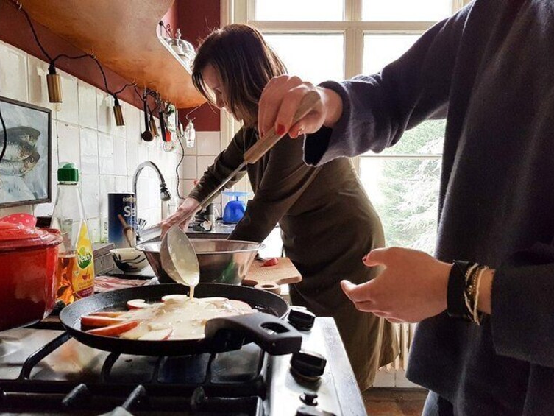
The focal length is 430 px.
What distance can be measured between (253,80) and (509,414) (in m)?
1.03

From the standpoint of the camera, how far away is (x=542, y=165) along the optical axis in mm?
477

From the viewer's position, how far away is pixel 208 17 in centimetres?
266

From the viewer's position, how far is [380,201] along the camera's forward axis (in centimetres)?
276

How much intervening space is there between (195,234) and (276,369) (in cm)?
132

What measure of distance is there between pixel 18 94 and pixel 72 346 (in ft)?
2.13

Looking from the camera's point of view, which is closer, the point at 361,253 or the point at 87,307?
the point at 87,307

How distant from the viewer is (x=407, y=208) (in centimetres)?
275

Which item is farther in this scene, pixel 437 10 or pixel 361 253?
pixel 437 10

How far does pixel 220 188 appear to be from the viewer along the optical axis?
40.1 inches

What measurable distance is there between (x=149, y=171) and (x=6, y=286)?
156cm

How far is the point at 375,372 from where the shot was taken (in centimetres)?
150

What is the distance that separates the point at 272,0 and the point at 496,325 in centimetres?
271

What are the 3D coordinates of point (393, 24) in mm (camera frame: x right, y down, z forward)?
(708, -1109, 2641)

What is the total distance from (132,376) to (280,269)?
785mm

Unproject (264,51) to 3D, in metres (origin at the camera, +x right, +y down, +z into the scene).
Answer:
(-0.04, -0.46, 1.27)

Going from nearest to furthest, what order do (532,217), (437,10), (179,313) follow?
1. (532,217)
2. (179,313)
3. (437,10)

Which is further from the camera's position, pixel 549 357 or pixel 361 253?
pixel 361 253

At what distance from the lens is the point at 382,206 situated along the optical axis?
2762mm

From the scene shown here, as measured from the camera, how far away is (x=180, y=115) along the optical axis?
2736mm

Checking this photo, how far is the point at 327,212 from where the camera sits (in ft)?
4.74

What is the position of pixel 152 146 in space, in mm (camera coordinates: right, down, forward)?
(-608, -298, 2118)

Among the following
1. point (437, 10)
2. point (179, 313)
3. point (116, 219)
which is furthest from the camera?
point (437, 10)
